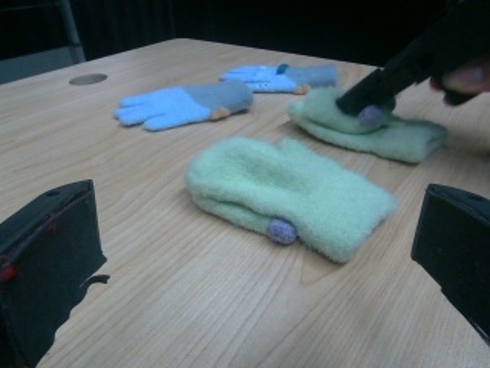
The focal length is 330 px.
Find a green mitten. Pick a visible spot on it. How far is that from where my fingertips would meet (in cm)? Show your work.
Where the fingertips would meet: pixel (253, 206), depth: about 11.4 cm
Green mitten: pixel (276, 187), depth: about 19.1 cm
Ahead = object depth - fingertip depth = 19.1 - 11.4 = 7.7 cm
Right of the fingertips: about 2.0 cm
Down from the fingertips: about -0.5 cm
Total distance = sqrt(ahead^2 + right^2 + down^2) = sqrt(7.7^2 + 2.0^2 + (-0.5)^2) = 8.0 cm
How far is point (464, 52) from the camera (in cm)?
18.5
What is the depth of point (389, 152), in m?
0.248
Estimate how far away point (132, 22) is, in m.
1.493
